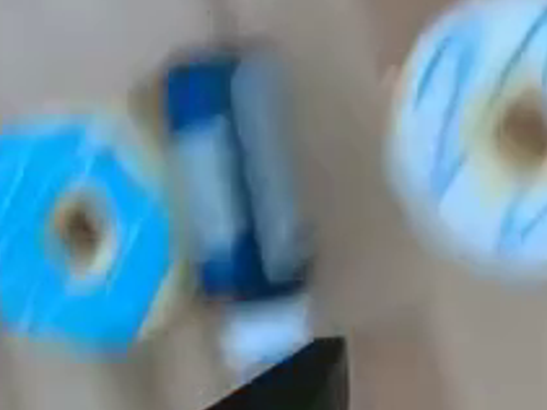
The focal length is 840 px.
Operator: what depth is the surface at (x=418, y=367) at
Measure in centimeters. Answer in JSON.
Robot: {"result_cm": 28.0}
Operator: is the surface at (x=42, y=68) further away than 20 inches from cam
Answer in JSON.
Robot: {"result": false}
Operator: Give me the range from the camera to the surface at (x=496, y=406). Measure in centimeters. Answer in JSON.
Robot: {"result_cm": 27.0}
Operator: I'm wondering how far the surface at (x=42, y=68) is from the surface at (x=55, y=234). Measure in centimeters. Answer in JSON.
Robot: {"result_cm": 6.5}
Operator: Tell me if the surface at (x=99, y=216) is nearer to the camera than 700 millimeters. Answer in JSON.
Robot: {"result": true}
